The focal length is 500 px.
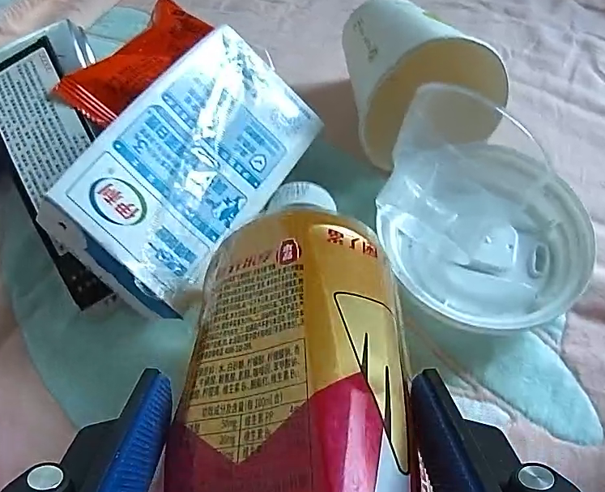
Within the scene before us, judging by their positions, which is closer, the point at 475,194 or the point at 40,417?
the point at 40,417

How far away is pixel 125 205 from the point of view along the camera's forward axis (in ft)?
0.527

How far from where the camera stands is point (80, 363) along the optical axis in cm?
18.6

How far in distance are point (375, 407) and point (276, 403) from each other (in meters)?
0.021

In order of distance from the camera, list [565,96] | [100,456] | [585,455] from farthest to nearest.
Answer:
[565,96] > [585,455] > [100,456]

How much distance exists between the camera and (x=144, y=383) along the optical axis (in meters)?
0.106

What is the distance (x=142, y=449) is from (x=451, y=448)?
0.202 ft

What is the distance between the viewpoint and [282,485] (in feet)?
0.280

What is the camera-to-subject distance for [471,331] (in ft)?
0.581

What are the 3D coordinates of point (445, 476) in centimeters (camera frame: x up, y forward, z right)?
(-4.5, 8.8, 2.8)

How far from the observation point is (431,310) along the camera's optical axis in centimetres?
18.1

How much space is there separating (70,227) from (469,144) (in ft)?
0.568

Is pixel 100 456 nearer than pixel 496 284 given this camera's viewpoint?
Yes

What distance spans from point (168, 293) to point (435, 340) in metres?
0.102

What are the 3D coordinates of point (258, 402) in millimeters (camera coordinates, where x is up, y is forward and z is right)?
(-33, 102, -9)

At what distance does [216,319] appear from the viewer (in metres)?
0.127

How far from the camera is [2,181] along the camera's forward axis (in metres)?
0.249

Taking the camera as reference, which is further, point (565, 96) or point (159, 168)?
point (565, 96)

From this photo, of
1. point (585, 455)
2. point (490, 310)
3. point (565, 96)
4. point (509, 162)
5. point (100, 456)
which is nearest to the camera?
point (100, 456)

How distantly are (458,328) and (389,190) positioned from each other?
0.064 m

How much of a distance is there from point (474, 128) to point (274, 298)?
0.145 metres

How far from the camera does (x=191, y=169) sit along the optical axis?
17.7 centimetres

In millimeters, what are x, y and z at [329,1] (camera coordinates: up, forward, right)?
(181, 339, 20)
